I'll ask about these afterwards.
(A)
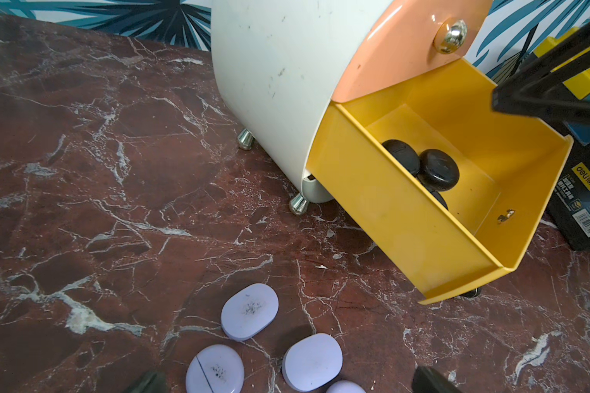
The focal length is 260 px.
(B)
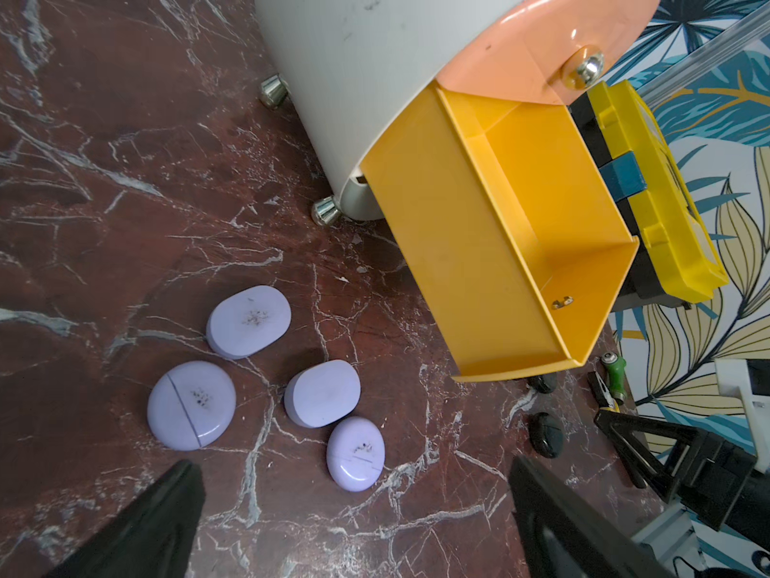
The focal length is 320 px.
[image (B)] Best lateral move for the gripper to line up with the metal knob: right.
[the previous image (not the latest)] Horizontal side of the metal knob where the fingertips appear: left
